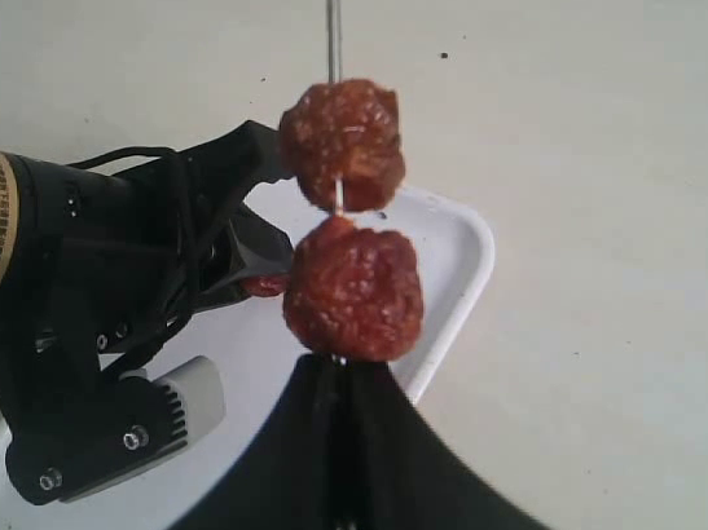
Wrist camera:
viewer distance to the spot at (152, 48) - 19 inches
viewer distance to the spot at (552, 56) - 14 inches
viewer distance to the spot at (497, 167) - 13 inches
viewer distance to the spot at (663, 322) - 11 inches
